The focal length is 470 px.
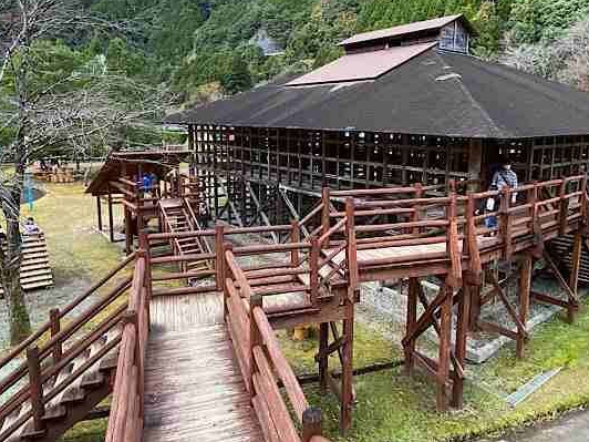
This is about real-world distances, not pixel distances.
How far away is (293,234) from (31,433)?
4.38 meters

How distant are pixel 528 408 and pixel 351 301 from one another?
3973 mm

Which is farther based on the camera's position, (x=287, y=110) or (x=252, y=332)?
(x=287, y=110)

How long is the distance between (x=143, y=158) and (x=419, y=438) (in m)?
14.3

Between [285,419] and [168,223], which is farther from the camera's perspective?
[168,223]

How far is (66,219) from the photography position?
25.0 m

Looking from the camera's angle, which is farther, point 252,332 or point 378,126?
point 378,126

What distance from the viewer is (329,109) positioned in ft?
47.5

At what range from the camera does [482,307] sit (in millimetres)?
11487

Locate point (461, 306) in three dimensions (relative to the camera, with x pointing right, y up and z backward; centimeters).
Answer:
(304, -152, -857)

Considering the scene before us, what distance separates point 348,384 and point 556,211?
6.05 m

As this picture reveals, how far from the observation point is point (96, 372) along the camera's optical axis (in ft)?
21.1

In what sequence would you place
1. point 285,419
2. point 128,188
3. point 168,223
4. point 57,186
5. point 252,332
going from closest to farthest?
point 285,419 < point 252,332 < point 168,223 < point 128,188 < point 57,186

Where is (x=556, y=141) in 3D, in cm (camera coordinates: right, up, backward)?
(704, 215, -1216)

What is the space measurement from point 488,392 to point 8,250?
401 inches

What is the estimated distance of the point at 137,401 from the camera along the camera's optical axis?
4324mm

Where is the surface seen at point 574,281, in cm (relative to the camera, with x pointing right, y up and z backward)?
(686, -146, -1135)

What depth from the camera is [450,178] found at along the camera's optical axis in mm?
11463

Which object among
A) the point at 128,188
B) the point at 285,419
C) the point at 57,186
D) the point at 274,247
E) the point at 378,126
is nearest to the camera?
the point at 285,419

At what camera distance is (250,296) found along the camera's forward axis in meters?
4.68

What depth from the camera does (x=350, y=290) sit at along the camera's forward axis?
7.23 metres

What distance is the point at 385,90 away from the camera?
14197 millimetres

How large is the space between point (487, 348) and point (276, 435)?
24.9 ft
